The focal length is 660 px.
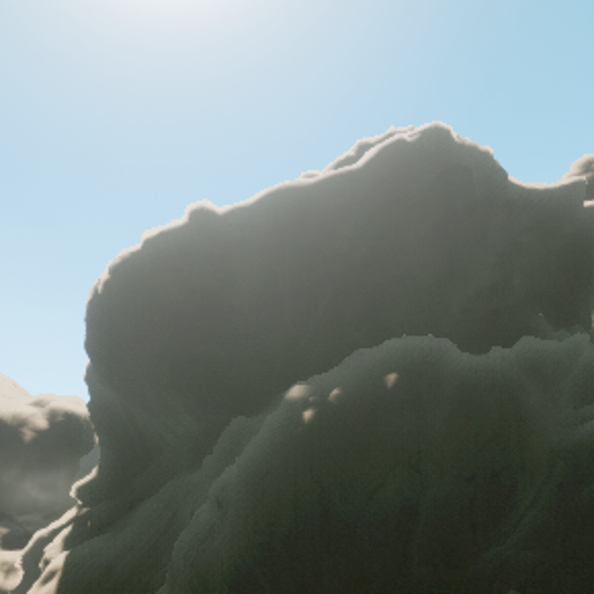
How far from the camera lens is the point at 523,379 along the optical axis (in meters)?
31.5

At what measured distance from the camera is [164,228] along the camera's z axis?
55.8m

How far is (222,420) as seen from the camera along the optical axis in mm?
50731

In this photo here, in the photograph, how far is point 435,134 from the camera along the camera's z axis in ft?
180

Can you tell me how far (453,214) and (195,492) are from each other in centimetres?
2826

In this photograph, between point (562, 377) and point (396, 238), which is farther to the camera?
point (396, 238)

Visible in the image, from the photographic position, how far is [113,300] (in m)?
55.5

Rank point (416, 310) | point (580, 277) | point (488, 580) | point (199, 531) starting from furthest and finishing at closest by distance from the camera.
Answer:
point (580, 277) → point (416, 310) → point (199, 531) → point (488, 580)

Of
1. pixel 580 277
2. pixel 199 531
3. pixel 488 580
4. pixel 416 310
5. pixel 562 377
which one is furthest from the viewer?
pixel 580 277

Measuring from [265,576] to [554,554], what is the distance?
43.0ft

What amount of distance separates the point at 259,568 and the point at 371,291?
78.7 feet

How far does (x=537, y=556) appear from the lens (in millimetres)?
28101

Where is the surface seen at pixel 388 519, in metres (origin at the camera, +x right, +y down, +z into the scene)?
(4.26, 10.41, 29.36)

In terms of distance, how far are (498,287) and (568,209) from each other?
1282cm

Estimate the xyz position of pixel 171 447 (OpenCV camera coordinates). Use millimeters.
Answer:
(-10600, 12973, 55217)

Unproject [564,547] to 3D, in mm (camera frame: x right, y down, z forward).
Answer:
(12228, 11510, 28215)

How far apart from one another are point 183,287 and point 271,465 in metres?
26.7

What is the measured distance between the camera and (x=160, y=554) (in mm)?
43654

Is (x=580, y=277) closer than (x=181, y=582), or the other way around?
(x=181, y=582)

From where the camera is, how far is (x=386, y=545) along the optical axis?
29050mm

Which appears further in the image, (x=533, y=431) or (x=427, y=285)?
(x=427, y=285)

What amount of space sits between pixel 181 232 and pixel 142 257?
13.5ft

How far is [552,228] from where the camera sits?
5925cm
